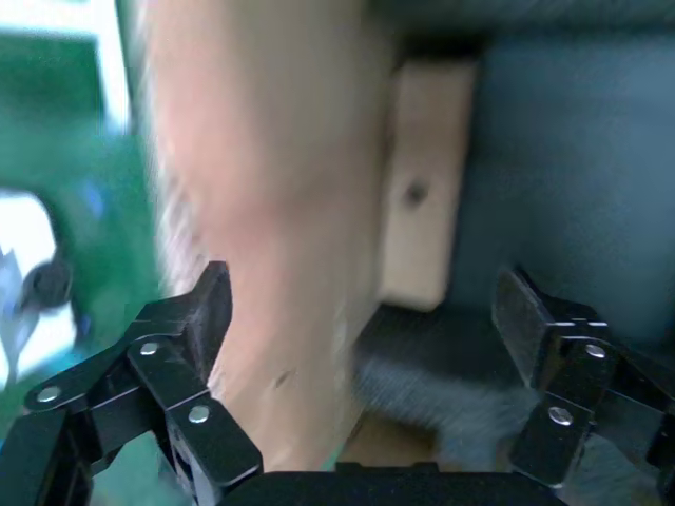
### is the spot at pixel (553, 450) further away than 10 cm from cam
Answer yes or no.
no

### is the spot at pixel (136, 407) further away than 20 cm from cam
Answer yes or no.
no

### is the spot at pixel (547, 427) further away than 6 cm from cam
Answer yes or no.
yes

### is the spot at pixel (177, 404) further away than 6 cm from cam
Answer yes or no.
yes

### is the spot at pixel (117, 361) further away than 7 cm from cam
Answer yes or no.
yes

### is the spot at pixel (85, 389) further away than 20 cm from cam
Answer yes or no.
no

